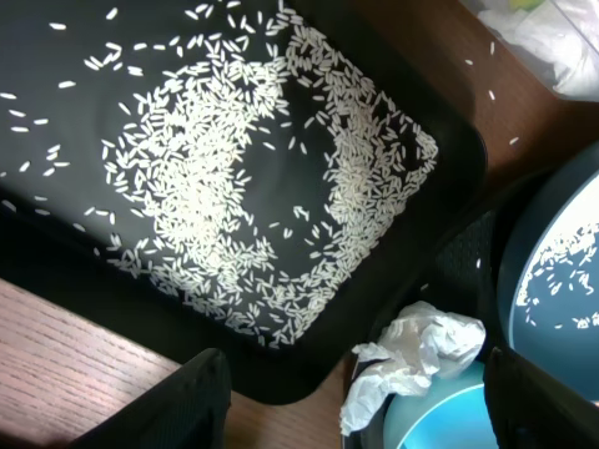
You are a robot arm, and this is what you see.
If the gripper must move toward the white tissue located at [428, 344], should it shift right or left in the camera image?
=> right
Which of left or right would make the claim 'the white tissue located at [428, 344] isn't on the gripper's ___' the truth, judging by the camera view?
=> left
